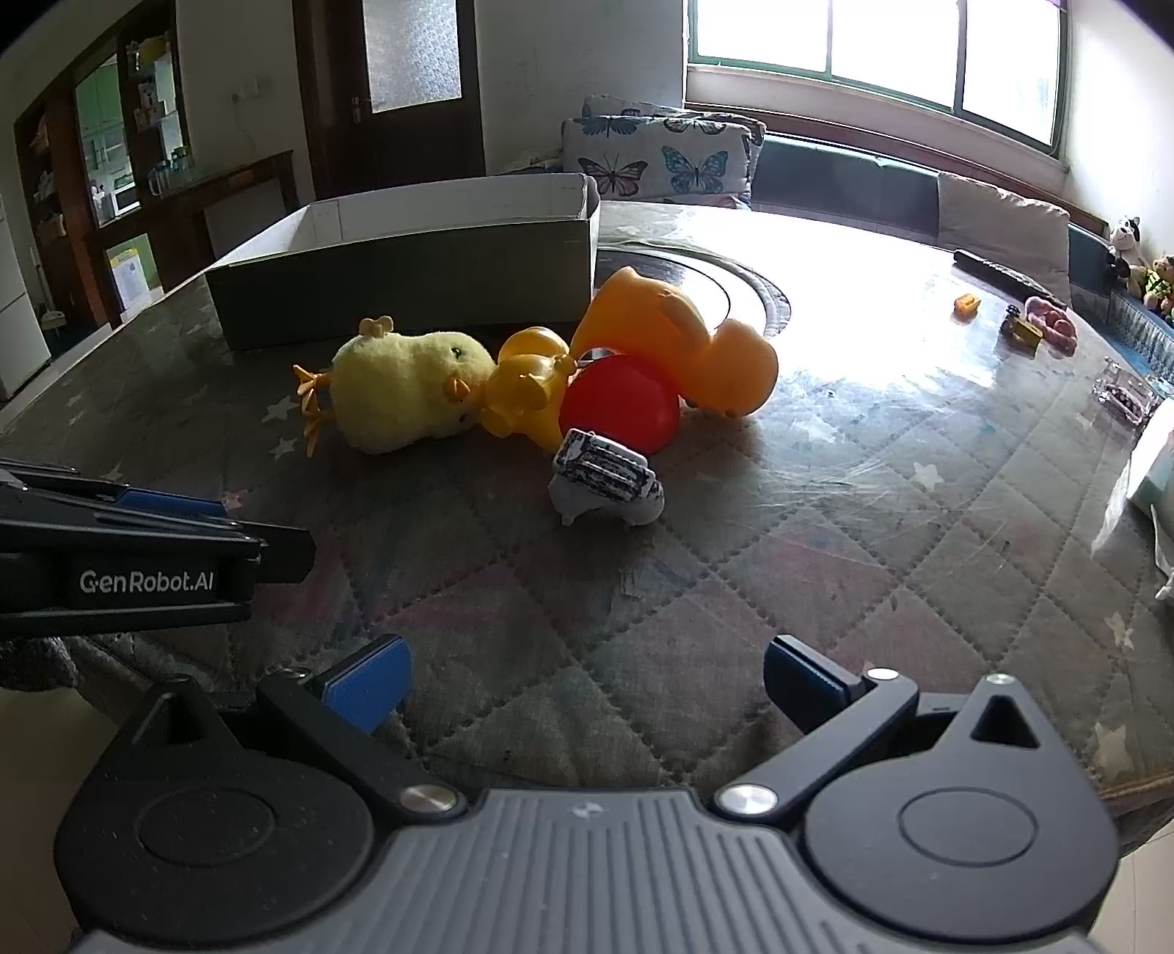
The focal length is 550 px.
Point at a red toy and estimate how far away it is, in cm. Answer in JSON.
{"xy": [621, 398], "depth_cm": 22.3}
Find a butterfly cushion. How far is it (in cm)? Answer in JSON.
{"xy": [637, 157], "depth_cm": 141.5}
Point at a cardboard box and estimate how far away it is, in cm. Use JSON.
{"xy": [503, 249], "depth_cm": 29.6}
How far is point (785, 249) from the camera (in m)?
0.474
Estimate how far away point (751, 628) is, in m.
0.166
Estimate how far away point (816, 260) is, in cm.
45.2
